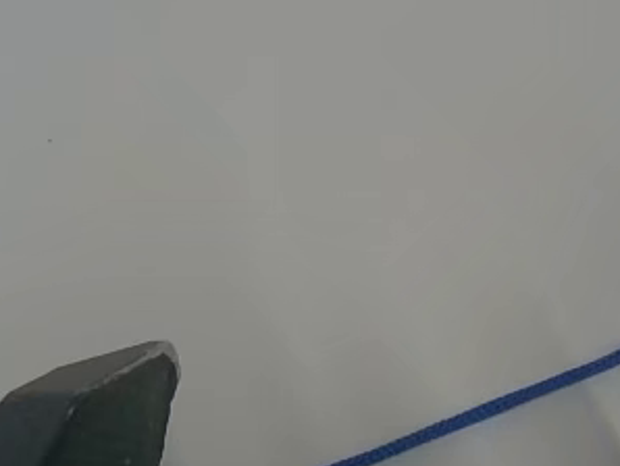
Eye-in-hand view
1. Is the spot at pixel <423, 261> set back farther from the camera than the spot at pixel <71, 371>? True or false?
True.
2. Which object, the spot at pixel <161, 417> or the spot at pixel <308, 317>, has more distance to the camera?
I think the spot at pixel <308, 317>.
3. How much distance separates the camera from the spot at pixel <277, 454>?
Somewhere near 140 mm.
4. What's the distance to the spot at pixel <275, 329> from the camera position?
About 153 mm.
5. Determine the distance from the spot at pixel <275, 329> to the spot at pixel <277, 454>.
Roughly 24 mm.
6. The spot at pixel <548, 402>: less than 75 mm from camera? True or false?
False.
